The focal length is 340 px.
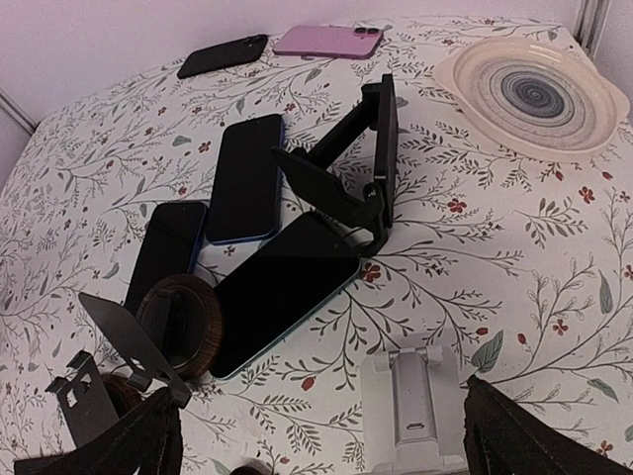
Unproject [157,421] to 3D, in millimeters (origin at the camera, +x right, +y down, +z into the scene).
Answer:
(-46, 54, 80)

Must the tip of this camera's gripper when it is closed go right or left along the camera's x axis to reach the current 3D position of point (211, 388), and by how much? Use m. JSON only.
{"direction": "left", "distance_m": 0.085}

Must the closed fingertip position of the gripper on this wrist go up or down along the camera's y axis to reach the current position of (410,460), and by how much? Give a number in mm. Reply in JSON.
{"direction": "down", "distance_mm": 54}

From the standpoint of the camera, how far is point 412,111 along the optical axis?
1.032 feet

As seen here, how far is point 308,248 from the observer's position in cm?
26.3

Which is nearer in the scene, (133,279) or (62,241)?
(133,279)

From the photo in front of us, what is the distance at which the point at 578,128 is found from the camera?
0.819 feet

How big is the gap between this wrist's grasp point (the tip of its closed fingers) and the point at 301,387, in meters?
0.143

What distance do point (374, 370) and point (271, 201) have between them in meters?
0.165

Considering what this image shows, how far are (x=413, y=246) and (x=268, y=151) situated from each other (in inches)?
6.55

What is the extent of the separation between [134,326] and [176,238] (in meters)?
0.129

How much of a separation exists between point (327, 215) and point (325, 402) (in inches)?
5.82

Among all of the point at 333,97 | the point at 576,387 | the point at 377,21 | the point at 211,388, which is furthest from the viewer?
the point at 377,21

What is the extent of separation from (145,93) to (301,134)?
331mm

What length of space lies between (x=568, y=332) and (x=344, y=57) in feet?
1.242

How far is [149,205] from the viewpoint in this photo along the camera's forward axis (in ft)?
1.134

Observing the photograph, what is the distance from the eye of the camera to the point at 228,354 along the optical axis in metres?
0.239

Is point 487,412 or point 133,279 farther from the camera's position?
point 133,279

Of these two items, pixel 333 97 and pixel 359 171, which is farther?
pixel 333 97

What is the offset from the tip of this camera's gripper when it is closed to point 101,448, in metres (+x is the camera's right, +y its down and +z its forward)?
(-0.051, -0.003, -0.038)

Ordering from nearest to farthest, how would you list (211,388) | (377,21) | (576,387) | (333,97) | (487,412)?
(487,412)
(576,387)
(211,388)
(333,97)
(377,21)

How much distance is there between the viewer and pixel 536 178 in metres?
0.250

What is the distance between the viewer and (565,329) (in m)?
0.192

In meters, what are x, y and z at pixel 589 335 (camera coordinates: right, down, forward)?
(0.200, 0.074, 0.184)

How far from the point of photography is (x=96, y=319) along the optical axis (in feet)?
0.670

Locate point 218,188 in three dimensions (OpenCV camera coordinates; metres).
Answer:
(-0.098, -0.045, 0.317)

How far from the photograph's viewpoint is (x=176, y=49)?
487mm
